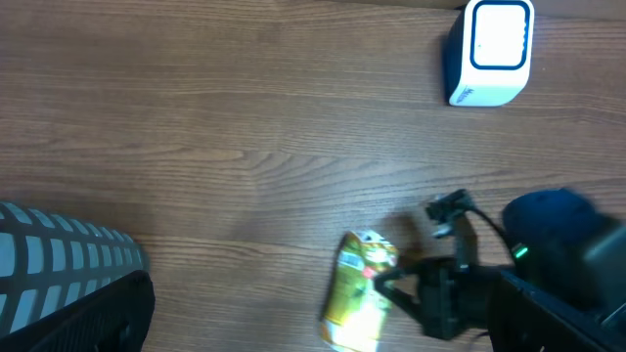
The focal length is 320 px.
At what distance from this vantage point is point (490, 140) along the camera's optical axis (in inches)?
17.68

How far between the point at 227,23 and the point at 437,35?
322mm

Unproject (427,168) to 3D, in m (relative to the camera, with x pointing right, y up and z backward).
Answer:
(0.156, 0.012, -0.439)

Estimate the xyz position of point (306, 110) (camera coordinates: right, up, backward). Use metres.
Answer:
(-0.012, 0.095, -0.455)

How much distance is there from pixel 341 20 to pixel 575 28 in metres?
0.365

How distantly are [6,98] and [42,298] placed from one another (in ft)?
1.318

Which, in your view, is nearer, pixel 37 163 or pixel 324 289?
pixel 324 289

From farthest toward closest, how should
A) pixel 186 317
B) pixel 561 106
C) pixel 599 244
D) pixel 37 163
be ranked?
1. pixel 561 106
2. pixel 37 163
3. pixel 186 317
4. pixel 599 244

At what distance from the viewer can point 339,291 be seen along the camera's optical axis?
368 millimetres

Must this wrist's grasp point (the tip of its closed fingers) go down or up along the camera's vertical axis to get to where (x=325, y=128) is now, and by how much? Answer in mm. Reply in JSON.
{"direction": "up", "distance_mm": 103}

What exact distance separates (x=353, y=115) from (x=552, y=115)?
291 mm

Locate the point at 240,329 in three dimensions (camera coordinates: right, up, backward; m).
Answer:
(-0.093, -0.188, -0.393)

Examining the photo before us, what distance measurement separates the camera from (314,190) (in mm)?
430

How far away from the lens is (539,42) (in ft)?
1.587

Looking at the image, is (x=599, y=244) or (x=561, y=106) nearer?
(x=599, y=244)

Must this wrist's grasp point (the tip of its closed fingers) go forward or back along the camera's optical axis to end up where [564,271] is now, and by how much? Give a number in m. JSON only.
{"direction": "forward", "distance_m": 0.109}

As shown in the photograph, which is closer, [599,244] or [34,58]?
[599,244]

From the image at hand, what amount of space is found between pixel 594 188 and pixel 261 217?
0.461 m

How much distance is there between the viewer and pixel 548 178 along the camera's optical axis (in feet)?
1.439

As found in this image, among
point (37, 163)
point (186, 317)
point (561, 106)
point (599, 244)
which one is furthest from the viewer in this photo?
point (561, 106)

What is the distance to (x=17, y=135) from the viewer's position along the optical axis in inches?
17.38

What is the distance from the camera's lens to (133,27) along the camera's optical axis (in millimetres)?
480

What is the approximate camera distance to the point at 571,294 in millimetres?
208

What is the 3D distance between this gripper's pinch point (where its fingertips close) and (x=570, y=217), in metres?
0.211

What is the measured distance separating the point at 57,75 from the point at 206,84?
22.2 centimetres

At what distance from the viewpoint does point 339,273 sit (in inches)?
14.80

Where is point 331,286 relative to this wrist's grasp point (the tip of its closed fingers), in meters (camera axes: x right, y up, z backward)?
(0.021, -0.106, -0.309)
